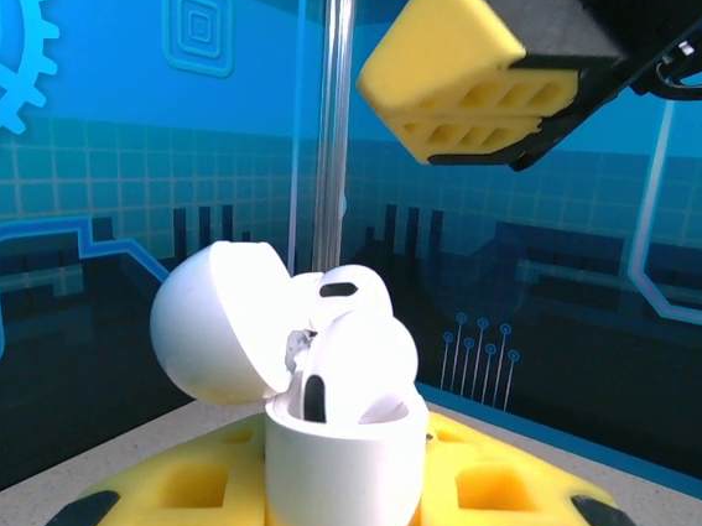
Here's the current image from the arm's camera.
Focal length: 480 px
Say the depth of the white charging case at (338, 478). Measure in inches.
2.4 in.
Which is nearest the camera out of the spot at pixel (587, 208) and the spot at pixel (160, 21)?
The spot at pixel (160, 21).
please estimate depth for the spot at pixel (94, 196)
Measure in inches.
21.7 in.
